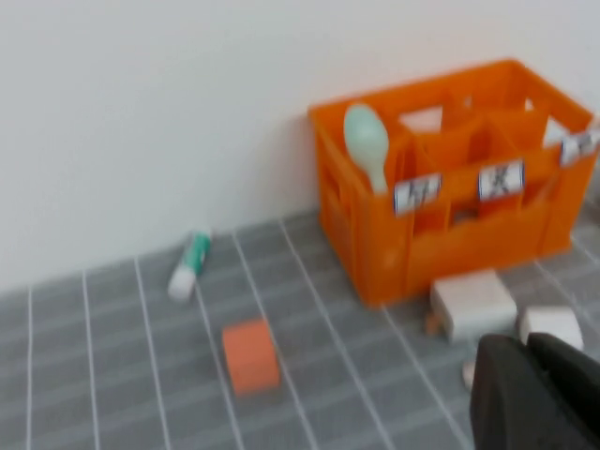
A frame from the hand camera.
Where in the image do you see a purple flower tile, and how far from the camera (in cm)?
I'd need a view that shows the purple flower tile, and this one doesn't.
